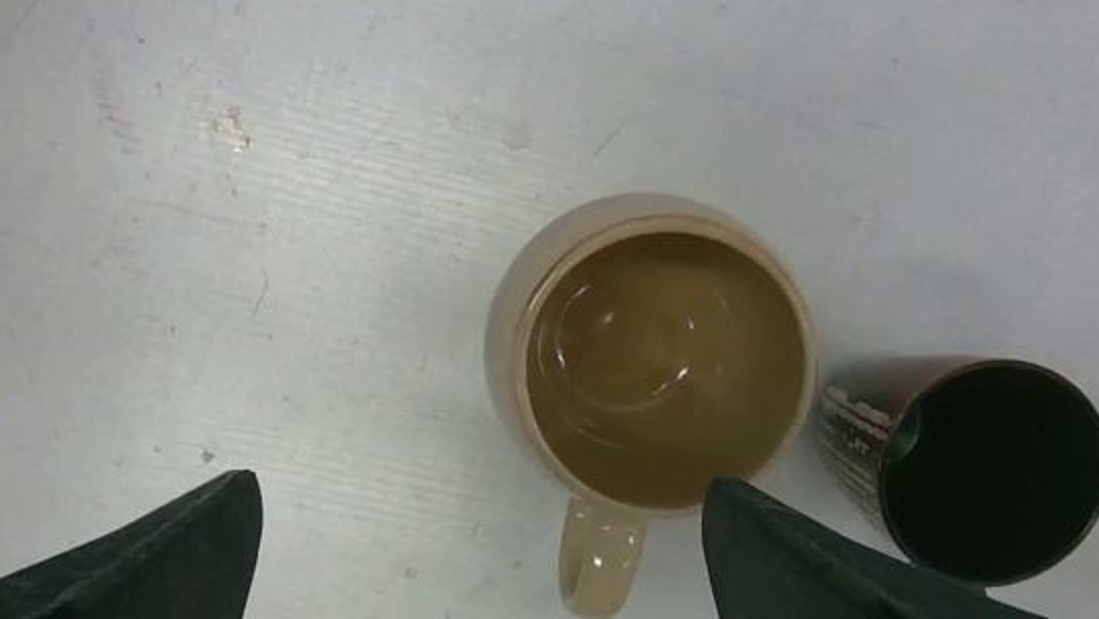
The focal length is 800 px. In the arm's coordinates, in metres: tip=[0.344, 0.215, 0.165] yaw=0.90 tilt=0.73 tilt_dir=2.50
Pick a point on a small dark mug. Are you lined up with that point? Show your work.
Small dark mug: at (977, 458)
Spot straight below the gripper: (498, 419)
Error right in the image ≈ 0.165 m
Error up in the image ≈ -0.020 m
Image right, in the arm's axes = (cos(yaw), sin(yaw)) = (cos(0.90), sin(0.90)) = (0.622, 0.783)
Image up, in the arm's axes = (-sin(yaw), cos(yaw)) = (-0.783, 0.622)
Move = error right × image right + error up × image up = 0.165 × (0.622, 0.783) + (-0.020) × (-0.783, 0.622) = (0.118, 0.117) m
Goal = tip + move = (0.344, 0.215) + (0.118, 0.117) = (0.462, 0.332) m
Distance to move = √(0.118² + 0.117²) = 0.166 m
Lined up (within 0.02 m)? 0.166 ≥ 0.02, so no
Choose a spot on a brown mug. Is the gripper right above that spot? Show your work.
Brown mug: at (650, 337)
Spot straight below the gripper: (498, 419)
Error right in the image ≈ 0.055 m
Error up in the image ≈ 0.019 m
Image right, in the arm's axes = (cos(yaw), sin(yaw)) = (cos(0.90), sin(0.90)) = (0.622, 0.783)
Image up, in the arm's axes = (-sin(yaw), cos(yaw)) = (-0.783, 0.622)
Move = error right × image right + error up × image up = 0.055 × (0.622, 0.783) + 0.019 × (-0.783, 0.622) = (0.019, 0.055) m
Goal = tip + move = (0.344, 0.215) + (0.019, 0.055) = (0.363, 0.270) m
Distance to move = √(0.019² + 0.055²) = 0.058 m
Lined up (within 0.02 m)? 0.058 ≥ 0.02, so no
